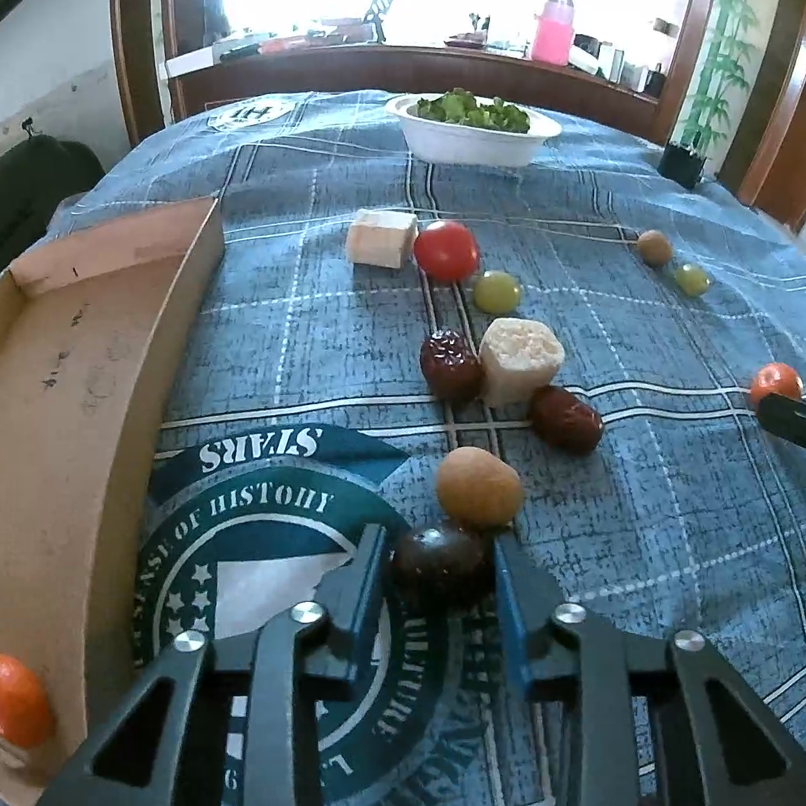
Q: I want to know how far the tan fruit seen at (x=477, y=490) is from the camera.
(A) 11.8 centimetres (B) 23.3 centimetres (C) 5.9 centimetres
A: (A) 11.8 centimetres
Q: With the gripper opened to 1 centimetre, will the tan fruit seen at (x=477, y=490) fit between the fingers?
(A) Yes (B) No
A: (B) No
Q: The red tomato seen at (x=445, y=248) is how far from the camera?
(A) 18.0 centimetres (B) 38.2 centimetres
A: (A) 18.0 centimetres
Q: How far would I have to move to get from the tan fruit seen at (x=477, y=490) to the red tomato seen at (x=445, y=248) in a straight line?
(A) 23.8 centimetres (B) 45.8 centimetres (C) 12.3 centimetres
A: (C) 12.3 centimetres
